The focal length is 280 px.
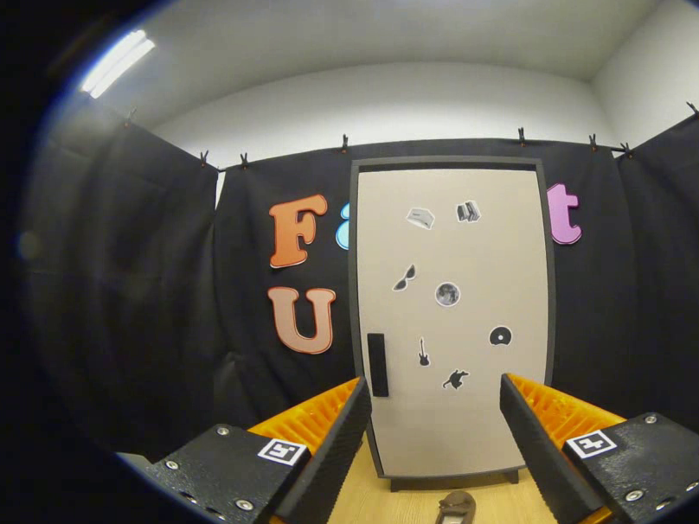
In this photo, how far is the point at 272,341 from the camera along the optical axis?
44.23 inches

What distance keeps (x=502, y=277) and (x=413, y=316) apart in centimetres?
17.1

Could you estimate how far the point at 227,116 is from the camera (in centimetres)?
199.2

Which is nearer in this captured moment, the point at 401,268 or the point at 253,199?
the point at 401,268

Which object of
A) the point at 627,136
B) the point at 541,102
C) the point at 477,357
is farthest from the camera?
the point at 541,102

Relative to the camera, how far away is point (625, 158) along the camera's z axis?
2.504ft

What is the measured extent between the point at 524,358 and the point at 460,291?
0.615ft

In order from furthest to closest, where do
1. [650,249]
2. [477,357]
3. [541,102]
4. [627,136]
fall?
[541,102] → [627,136] → [650,249] → [477,357]

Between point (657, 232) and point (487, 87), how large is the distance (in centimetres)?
153.1

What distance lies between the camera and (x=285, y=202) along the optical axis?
3.876 ft

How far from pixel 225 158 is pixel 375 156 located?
4.598 ft

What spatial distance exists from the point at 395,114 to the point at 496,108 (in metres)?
0.656

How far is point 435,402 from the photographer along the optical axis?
44.4 centimetres

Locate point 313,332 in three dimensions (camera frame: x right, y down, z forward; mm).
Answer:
(-148, 304, 1057)

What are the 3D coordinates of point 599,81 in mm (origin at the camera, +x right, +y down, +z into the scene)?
(1676, -1618, 1032)

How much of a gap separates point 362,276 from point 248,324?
862mm

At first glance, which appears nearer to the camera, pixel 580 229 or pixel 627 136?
pixel 580 229

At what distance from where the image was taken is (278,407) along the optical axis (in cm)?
108.3

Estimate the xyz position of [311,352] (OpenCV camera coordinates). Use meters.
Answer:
(-0.166, 0.396, 1.053)

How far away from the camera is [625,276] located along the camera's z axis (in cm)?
72.9

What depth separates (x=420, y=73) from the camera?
1575 millimetres

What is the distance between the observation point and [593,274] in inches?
30.95

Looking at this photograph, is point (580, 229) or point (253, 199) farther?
point (253, 199)
